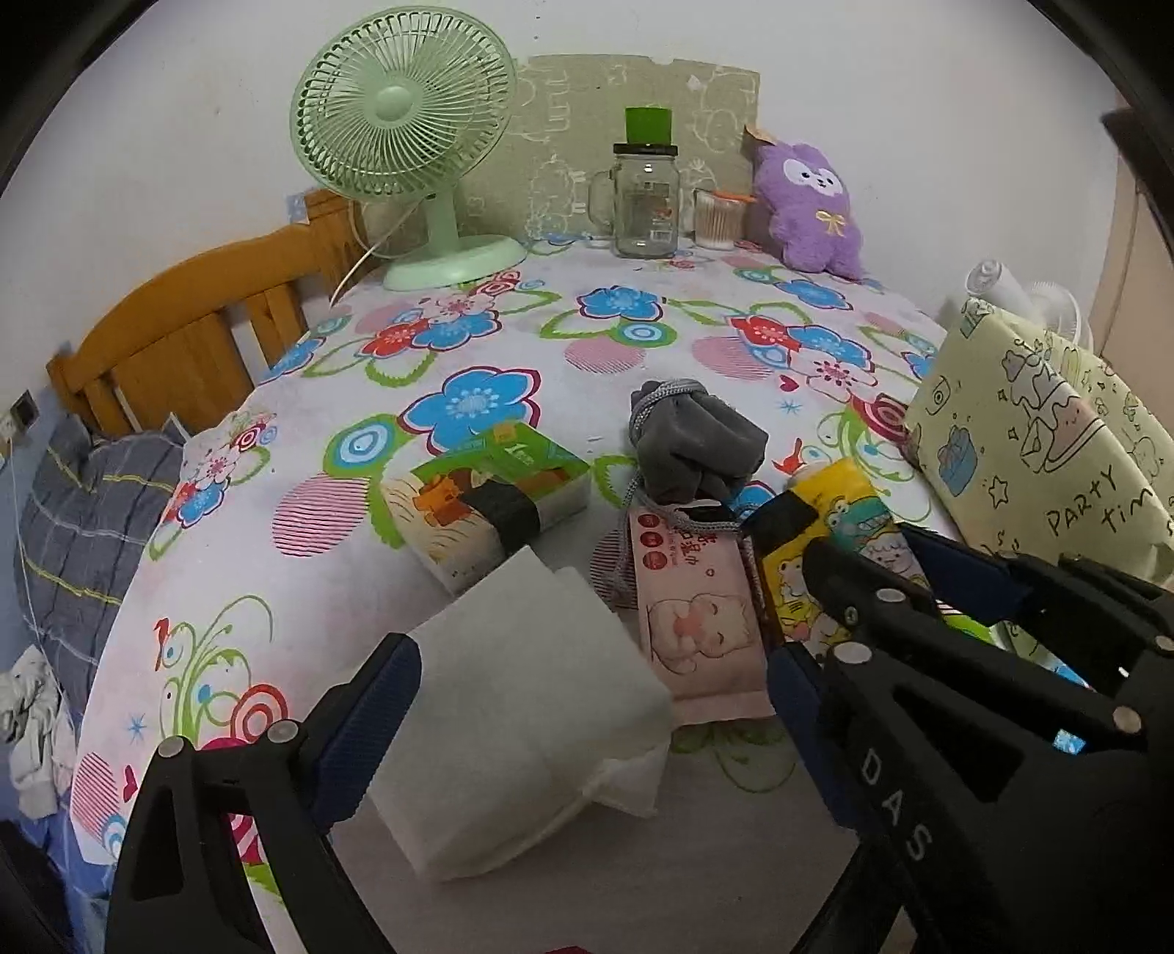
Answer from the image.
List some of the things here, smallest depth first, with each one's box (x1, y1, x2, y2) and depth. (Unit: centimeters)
1. yellow snack packet: [745, 458, 928, 655], 13.0 cm
2. pink wipes packet: [630, 506, 775, 725], 14.0 cm
3. glass mason jar: [588, 144, 680, 258], 40.4 cm
4. purple plush toy: [754, 143, 864, 281], 42.4 cm
5. cotton swab container: [694, 189, 754, 250], 46.9 cm

